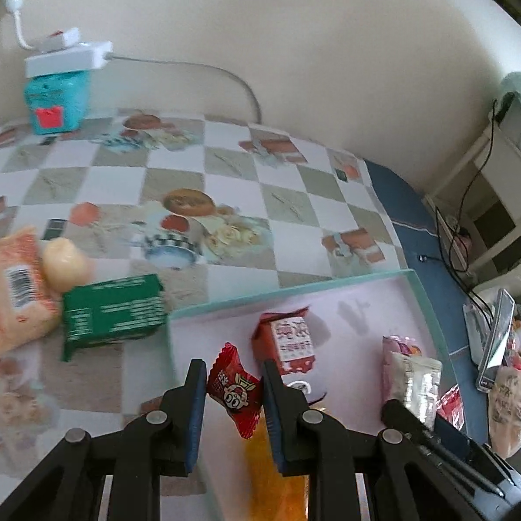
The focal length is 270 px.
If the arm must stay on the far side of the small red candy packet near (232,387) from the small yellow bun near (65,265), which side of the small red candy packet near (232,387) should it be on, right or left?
Right.
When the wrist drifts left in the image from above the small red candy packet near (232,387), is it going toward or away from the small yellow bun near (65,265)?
Toward.
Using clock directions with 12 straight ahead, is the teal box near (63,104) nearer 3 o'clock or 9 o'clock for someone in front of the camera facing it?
3 o'clock.
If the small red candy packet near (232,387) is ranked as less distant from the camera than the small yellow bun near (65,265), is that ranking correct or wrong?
Correct.
